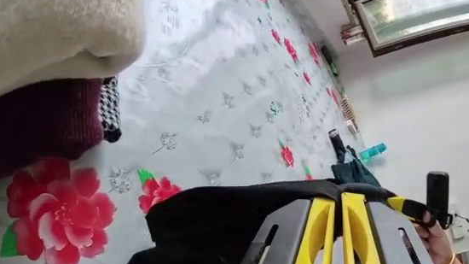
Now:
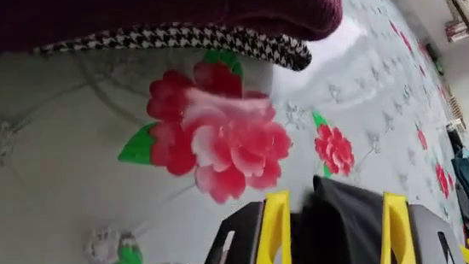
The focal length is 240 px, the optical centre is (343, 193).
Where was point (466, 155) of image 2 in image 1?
[347, 160]
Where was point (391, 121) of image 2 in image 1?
[241, 149]
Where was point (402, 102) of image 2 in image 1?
[262, 123]
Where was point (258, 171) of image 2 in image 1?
[88, 242]
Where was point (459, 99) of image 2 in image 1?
[351, 100]
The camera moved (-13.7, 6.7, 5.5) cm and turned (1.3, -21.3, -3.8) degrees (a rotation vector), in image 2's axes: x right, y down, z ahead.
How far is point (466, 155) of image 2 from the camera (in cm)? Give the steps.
Same point in image 1: (347, 160)
Lens distortion: too large to triangulate
Depth ~ 117.6 cm
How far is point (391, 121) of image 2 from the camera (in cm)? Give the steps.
Same point in image 1: (241, 149)
Lens distortion: too large to triangulate
Depth ~ 54.4 cm
